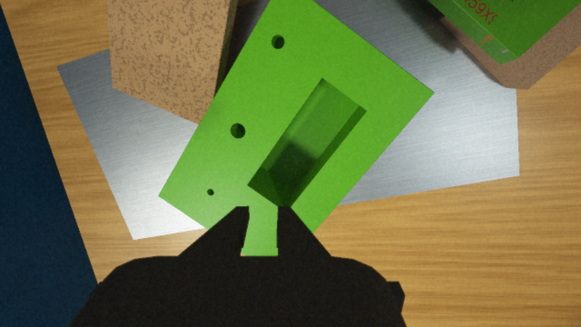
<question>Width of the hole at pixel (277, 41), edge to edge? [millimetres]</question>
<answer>10</answer>
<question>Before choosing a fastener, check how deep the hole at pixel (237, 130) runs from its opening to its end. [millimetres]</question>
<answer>23</answer>
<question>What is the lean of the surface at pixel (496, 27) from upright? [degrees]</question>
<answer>81</answer>
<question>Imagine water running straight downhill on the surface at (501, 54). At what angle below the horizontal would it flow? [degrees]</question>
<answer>90</answer>
